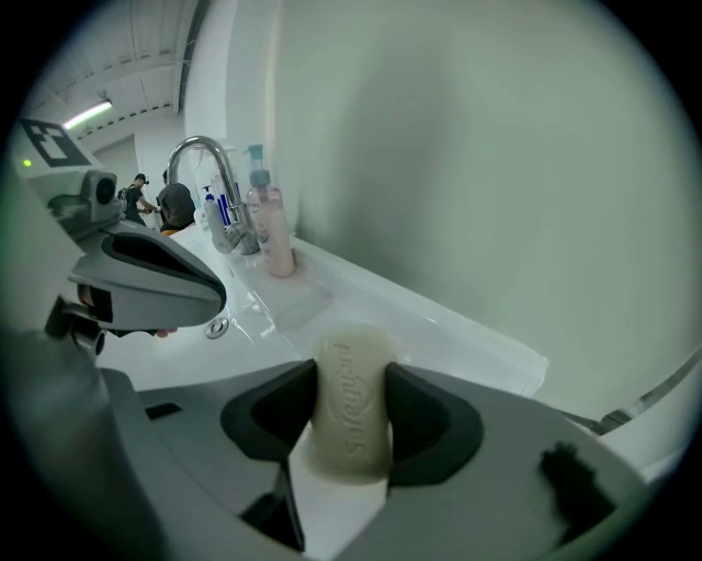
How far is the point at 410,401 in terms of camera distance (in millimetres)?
63

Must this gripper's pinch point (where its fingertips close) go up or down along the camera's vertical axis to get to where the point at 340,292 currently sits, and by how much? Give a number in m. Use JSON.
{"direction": "up", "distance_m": 0.038}

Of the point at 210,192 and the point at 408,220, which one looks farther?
the point at 210,192

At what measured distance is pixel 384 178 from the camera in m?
0.310

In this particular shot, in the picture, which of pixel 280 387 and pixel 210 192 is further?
pixel 210 192

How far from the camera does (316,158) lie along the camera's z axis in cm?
38.0

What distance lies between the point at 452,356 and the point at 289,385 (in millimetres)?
154

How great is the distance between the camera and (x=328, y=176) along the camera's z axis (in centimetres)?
38.8

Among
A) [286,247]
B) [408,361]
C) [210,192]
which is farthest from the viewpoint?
[210,192]

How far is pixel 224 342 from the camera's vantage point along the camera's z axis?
296 mm

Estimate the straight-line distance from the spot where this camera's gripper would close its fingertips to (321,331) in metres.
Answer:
0.095

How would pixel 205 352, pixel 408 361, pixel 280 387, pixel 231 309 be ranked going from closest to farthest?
1. pixel 280 387
2. pixel 408 361
3. pixel 205 352
4. pixel 231 309

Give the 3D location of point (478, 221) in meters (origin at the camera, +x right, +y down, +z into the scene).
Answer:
(0.223, -0.105, 0.244)

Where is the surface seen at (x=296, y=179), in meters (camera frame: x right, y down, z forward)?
(-0.176, -0.319, 0.457)

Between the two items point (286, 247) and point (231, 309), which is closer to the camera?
point (286, 247)

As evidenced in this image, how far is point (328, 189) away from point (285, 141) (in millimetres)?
244

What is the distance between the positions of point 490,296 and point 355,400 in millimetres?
351

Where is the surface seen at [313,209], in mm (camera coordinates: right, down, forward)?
(-122, -218, 476)

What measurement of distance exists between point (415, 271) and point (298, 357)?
0.996 ft

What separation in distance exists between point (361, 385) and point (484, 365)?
134 mm

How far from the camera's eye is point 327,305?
0.227m

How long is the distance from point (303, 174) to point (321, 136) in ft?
0.424

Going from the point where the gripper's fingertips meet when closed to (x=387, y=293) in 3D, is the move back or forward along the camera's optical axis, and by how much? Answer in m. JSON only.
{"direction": "forward", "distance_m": 0.076}

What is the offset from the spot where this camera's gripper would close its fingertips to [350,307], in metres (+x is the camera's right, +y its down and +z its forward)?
(0.003, -0.018, 0.112)

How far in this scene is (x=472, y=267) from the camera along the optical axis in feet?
0.938

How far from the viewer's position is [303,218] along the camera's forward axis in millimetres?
520

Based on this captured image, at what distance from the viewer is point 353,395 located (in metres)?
0.079
